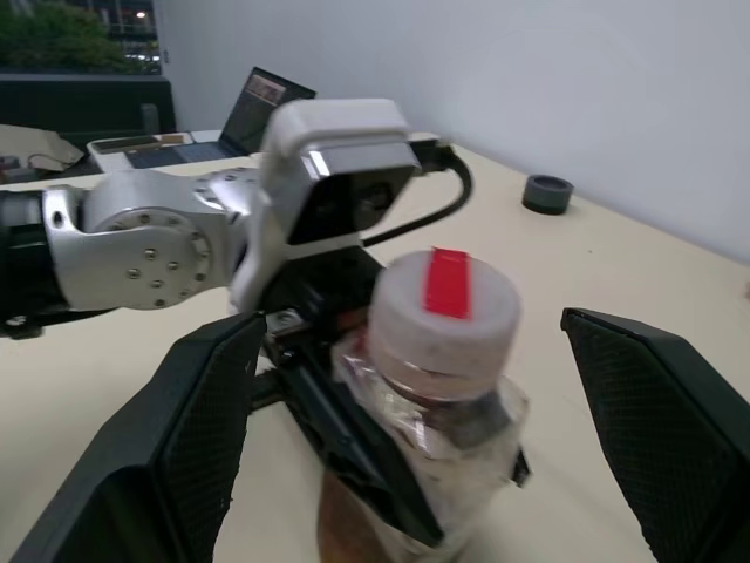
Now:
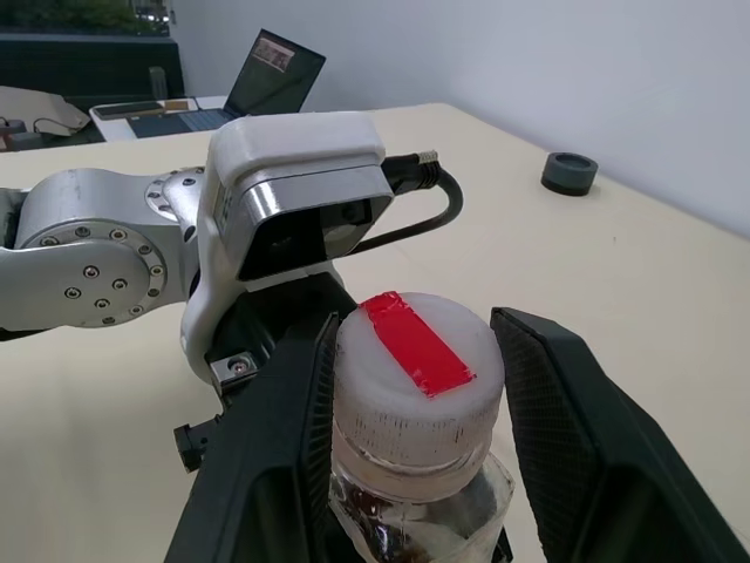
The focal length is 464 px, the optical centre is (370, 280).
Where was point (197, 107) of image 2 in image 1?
[192, 140]
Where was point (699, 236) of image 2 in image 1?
[668, 248]
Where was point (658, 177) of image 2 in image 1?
[628, 196]
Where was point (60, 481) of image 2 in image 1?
hidden
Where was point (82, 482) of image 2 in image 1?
hidden
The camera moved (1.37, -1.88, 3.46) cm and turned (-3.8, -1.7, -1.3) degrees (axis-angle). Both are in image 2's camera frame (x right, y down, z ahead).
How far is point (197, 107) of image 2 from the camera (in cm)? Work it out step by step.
Same point in image 1: (192, 140)
Lens distortion: small
Corrected for the turn = (192, 140) rotated by (3.8, 1.7, 1.3) degrees = (207, 103)
Shift in x = 207 − 197 = 10 px
Pixels from centre = 207 − 370 = -163 px
Depth = (focal length × move right − pixels from centre × move ahead) / shift = (464 × 1.37 − (-163) × 3.46) / 10 = (635.68 − (-563.98)) / 10 = 1199.66 / 10 = 120.0 cm
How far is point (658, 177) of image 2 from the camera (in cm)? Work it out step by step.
Same point in image 1: (628, 196)
Lens distortion: small
Corrected for the turn = (628, 196) rotated by (3.8, 1.7, 1.3) degrees = (652, 168)
Shift in y = 168 − 177 = -9 px, too small to triangulate
Depth by eye ≈ 61.8 cm
